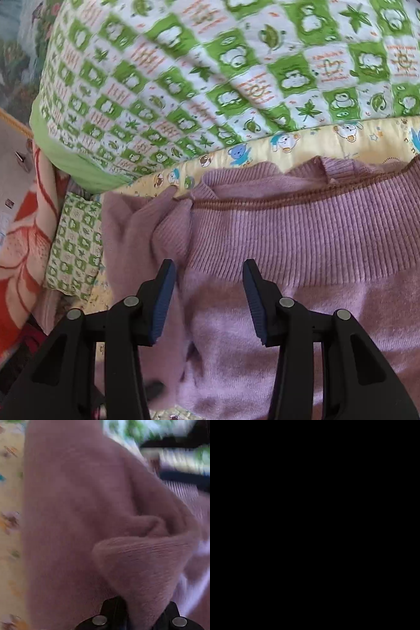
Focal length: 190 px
[INFO] closer to viewer the point at column 200, row 551 vs the point at column 144, row 576: The point at column 144, row 576.
[INFO] foreground pick, the point at column 199, row 437 vs the point at column 178, row 620: The point at column 178, row 620.
[INFO] the point at column 55, row 435 camera distance: 6.7 in.
